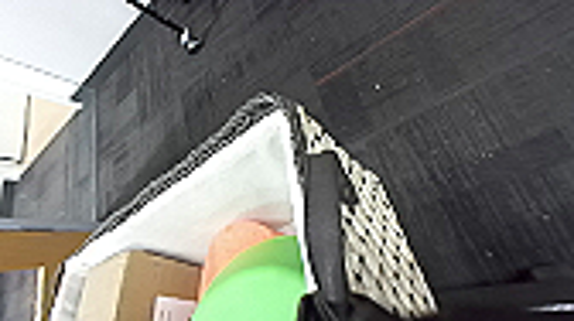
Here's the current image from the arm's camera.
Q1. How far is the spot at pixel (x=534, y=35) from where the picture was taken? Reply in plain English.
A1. Estimated at 626 mm.

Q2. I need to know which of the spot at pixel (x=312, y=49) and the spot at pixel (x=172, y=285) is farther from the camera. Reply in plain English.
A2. The farther one is the spot at pixel (x=312, y=49).

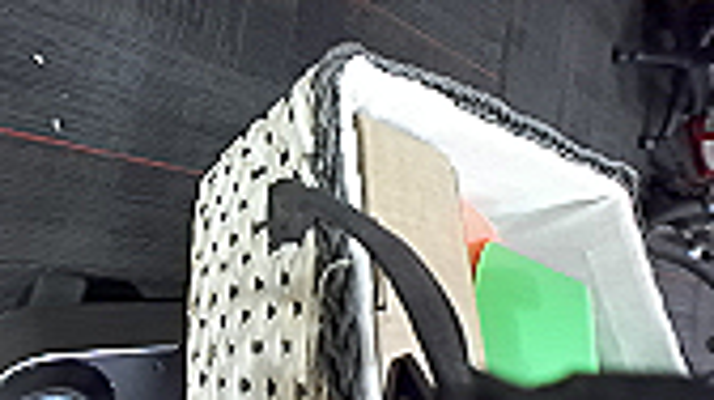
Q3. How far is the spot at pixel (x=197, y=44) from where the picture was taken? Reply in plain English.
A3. Estimated at 640 mm.

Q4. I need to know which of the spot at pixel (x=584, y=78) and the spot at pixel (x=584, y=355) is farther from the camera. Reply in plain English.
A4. The farther one is the spot at pixel (x=584, y=78).

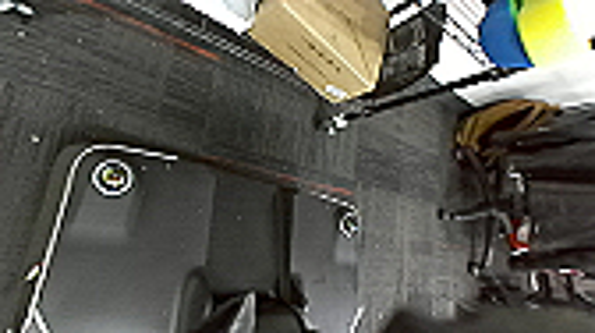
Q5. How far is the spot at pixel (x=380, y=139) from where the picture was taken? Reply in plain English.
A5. Estimated at 1190 mm.

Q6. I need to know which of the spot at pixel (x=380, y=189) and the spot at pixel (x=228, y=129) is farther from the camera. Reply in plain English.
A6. The farther one is the spot at pixel (x=380, y=189).

